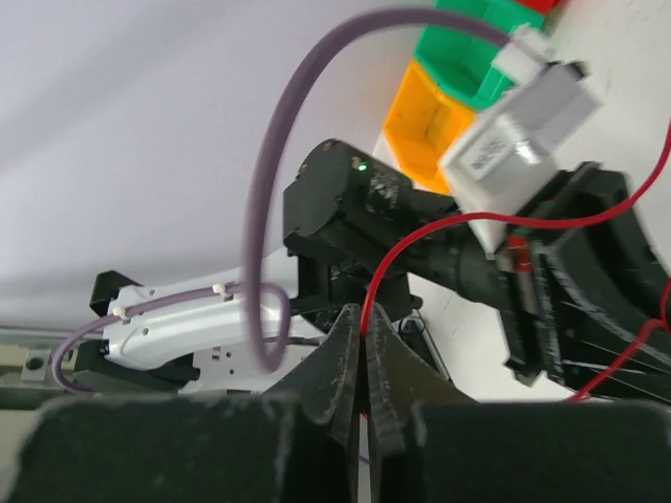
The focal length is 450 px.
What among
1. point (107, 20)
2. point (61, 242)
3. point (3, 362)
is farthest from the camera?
point (3, 362)

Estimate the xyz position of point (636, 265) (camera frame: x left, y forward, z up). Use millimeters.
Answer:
(-138, 195, -6)

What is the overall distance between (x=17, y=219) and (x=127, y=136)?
0.743 ft

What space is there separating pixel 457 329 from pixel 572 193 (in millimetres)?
414

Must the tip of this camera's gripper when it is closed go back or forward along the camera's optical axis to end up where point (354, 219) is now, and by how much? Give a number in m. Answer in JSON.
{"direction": "forward", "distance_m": 0.087}

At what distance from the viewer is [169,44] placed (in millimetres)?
616

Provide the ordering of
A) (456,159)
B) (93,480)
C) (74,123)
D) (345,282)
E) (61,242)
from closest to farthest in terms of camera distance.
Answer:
(93,480) → (456,159) → (345,282) → (74,123) → (61,242)

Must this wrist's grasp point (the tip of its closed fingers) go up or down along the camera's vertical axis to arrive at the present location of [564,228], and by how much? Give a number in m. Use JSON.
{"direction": "up", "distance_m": 0.029}

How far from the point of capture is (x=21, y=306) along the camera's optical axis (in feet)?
2.727

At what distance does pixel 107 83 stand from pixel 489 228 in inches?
24.04

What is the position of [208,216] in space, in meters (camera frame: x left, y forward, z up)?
(0.215, 0.788, 0.060)

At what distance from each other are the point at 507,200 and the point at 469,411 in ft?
0.596

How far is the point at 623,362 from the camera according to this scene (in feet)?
0.668

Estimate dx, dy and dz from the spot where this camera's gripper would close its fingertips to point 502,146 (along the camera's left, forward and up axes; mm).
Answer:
(-59, 32, 62)

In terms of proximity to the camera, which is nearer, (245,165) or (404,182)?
(404,182)

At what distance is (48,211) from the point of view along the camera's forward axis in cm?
73.2

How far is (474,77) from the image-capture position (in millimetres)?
619

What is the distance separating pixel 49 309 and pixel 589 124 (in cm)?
90.1

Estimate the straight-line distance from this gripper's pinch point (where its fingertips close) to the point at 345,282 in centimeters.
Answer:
16.7

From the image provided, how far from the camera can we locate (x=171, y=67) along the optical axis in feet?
2.077

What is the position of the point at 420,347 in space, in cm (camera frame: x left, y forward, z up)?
(-12.7, 65.7, -14.1)

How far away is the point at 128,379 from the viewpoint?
40.3 centimetres

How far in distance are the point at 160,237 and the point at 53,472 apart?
81.5cm

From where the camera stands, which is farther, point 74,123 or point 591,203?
point 74,123

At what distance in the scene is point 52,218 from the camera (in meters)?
0.739

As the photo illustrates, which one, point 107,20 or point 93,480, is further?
point 107,20

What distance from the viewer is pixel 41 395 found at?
77.3 cm
